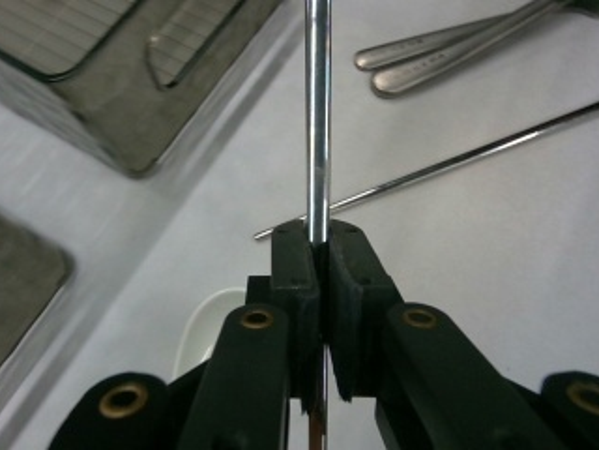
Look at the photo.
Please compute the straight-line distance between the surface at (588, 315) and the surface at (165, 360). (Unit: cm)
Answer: 18.2
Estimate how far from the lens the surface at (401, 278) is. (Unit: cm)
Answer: 18.4
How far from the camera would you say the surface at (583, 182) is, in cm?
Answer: 20.0
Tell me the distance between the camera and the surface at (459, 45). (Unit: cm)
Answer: 22.2
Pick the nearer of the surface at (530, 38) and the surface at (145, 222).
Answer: surface at (145, 222)
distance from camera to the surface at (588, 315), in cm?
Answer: 17.8
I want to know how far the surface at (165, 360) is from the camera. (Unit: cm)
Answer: 17.2
